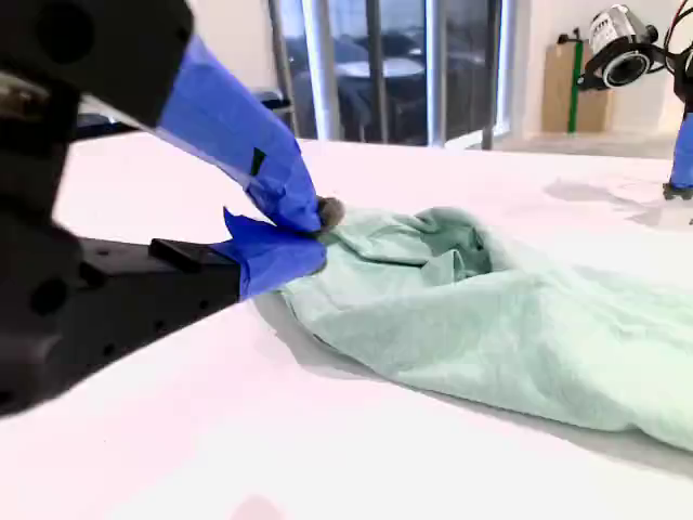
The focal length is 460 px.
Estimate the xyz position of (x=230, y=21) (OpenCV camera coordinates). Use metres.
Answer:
(-0.399, -0.718, 1.350)

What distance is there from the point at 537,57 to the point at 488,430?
126.37 inches

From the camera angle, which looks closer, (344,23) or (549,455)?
(549,455)

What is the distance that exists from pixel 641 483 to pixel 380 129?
254.2 centimetres

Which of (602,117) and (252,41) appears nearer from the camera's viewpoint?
(252,41)

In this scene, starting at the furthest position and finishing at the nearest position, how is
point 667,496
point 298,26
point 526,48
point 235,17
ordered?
point 526,48 → point 298,26 → point 235,17 → point 667,496

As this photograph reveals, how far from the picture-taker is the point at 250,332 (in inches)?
8.64

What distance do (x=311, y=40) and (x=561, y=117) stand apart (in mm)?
1713

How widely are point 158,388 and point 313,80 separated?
7.267 feet

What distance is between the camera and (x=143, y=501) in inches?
5.34

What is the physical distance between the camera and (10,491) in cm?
14.2

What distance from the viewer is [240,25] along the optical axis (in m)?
1.384

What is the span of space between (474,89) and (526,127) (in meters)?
0.469

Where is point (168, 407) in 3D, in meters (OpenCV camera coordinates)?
(-0.074, 0.063, 0.173)

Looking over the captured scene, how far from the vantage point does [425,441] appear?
151 millimetres

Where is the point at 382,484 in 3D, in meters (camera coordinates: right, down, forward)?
(0.003, 0.074, 0.136)

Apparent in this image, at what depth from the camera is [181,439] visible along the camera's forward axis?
0.158m

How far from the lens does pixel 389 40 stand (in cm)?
239.3

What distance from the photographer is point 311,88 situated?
219.8 centimetres

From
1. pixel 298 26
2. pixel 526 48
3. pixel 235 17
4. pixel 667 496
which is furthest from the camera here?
pixel 526 48

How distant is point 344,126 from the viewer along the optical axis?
94.56 inches

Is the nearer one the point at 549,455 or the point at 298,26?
the point at 549,455

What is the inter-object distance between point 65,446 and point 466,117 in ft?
9.866
